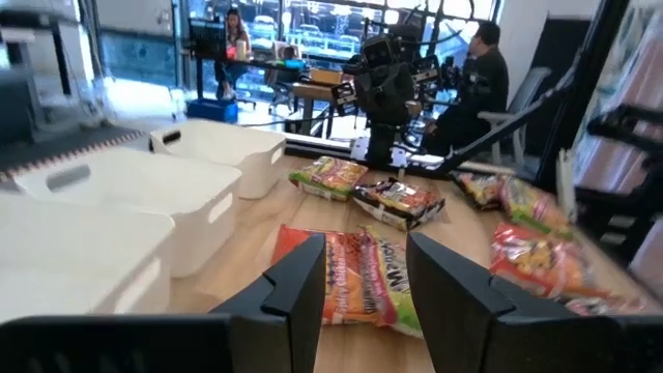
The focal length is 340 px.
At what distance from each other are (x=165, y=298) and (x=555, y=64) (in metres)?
3.055

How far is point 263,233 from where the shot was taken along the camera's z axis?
0.443 m

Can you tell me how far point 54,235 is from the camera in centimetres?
31.9

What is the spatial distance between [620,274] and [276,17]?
14.133 feet

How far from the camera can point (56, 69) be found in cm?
367.5

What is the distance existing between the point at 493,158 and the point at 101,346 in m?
0.870

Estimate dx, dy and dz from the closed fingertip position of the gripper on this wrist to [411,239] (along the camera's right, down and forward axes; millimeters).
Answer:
(13, -4, -9)

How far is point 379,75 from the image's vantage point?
1.865ft

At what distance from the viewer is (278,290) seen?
0.067m

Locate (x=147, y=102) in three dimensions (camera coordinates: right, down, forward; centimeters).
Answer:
(-249.9, -117.1, 444.2)

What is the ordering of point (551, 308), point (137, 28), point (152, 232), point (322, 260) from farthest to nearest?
point (137, 28), point (152, 232), point (322, 260), point (551, 308)

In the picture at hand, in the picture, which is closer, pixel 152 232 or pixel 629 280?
pixel 152 232

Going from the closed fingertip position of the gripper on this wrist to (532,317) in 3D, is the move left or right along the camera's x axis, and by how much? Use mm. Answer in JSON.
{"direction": "right", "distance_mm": 24}

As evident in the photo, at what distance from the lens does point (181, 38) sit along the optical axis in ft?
13.840

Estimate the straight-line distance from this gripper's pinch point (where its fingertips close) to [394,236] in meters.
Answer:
0.373

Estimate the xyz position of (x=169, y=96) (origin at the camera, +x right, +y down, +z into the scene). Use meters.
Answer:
(-2.227, -1.250, 4.484)

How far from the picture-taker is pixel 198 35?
12.843 feet

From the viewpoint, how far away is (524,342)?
0.050 meters

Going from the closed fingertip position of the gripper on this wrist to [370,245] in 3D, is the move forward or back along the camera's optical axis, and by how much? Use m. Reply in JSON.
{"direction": "forward", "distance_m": 0.239}

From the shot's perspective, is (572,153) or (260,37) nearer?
(572,153)

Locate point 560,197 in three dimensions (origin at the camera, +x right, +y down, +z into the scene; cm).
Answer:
(44.4, 1.5, 65.1)

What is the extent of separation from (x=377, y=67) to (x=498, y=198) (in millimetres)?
333

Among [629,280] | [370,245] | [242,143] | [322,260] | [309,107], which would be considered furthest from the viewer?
[309,107]

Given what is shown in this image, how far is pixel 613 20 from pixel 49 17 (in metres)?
4.665

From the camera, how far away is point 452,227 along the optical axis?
0.524 m

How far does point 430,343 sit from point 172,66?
5.075 meters

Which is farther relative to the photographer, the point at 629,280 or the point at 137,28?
the point at 137,28
